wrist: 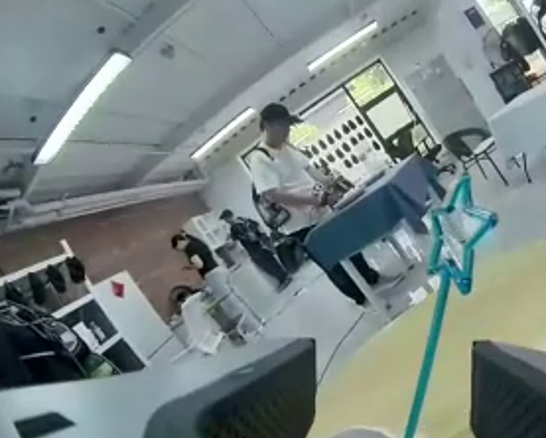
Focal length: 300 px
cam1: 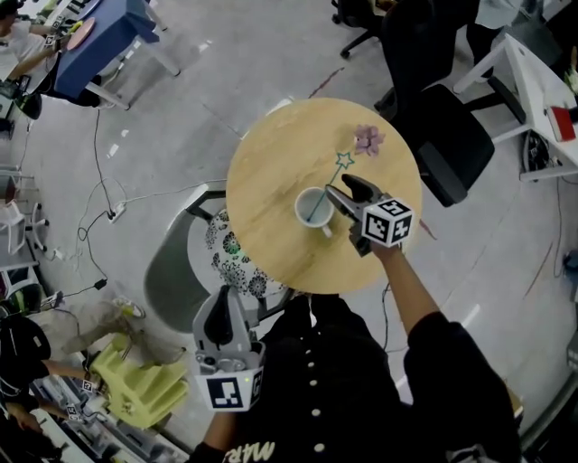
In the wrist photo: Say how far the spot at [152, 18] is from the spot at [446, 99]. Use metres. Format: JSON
{"estimate_m": 4.64}
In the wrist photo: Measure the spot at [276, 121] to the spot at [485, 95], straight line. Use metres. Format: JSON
{"estimate_m": 4.58}
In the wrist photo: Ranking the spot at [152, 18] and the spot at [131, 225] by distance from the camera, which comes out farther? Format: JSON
{"estimate": "spot at [131, 225]"}
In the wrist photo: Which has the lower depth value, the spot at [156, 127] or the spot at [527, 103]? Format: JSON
{"estimate": "spot at [527, 103]"}
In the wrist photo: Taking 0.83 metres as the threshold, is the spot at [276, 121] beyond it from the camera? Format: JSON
{"estimate": true}
